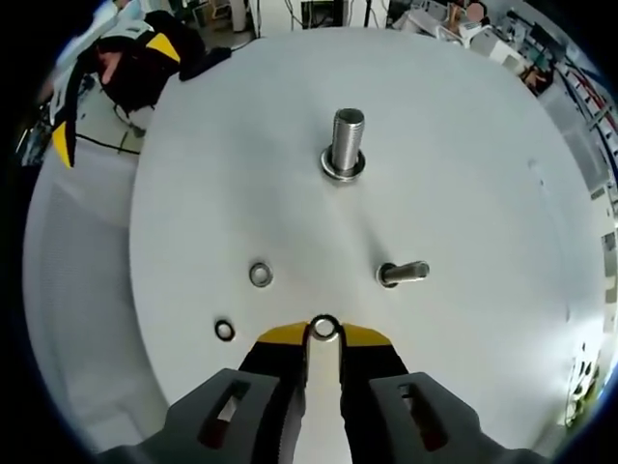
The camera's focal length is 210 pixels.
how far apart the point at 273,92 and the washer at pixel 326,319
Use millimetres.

253

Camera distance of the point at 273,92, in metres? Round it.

0.21

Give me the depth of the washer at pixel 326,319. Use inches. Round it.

5

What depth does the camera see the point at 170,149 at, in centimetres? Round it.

19

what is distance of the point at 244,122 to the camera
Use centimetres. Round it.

19

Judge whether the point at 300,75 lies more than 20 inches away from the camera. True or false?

False.

